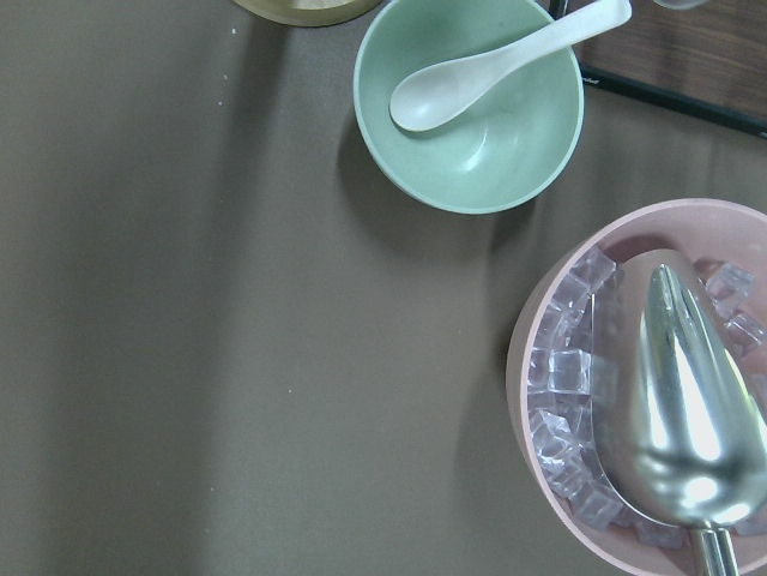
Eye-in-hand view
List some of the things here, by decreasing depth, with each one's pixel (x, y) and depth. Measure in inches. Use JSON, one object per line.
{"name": "light green bowl", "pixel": [512, 143], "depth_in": 13.8}
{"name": "white spoon", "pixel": [436, 94], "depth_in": 13.5}
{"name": "clear ice cube", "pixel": [728, 285], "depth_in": 12.9}
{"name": "clear ice cube", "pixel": [746, 333], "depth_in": 12.9}
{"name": "clear ice cube", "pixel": [595, 267], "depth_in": 12.4}
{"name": "clear ice cube", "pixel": [569, 370], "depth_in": 12.3}
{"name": "clear ice cube", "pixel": [545, 400], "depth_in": 12.2}
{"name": "pink bowl", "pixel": [716, 229], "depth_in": 12.1}
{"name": "clear ice cube", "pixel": [538, 373], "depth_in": 12.1}
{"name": "clear ice cube", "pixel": [553, 441], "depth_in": 11.9}
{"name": "clear ice cube", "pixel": [567, 480], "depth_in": 11.9}
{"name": "clear ice cube", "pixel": [648, 533], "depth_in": 11.8}
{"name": "clear ice cube", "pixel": [595, 504], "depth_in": 11.8}
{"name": "metal ice scoop", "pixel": [680, 431], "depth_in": 11.0}

